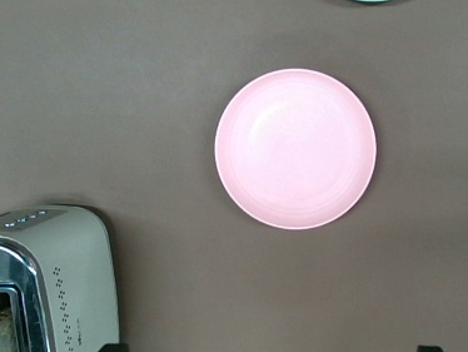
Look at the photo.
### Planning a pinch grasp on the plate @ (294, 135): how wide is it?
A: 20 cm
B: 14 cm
A: 20 cm

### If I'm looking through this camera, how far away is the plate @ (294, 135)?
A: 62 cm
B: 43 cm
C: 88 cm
A: 62 cm

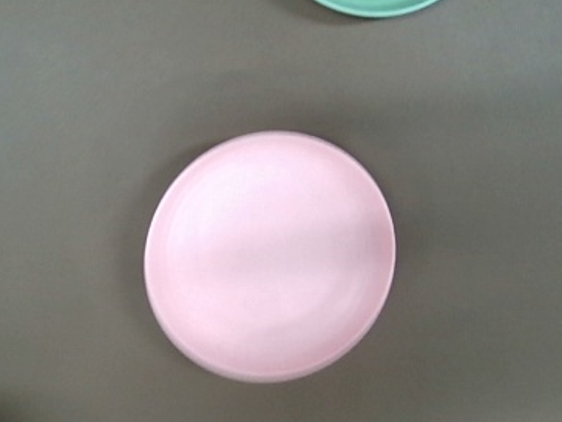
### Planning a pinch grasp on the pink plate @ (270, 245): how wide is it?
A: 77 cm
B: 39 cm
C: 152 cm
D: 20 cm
D: 20 cm

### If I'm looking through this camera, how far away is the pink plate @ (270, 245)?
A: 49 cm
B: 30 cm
A: 49 cm

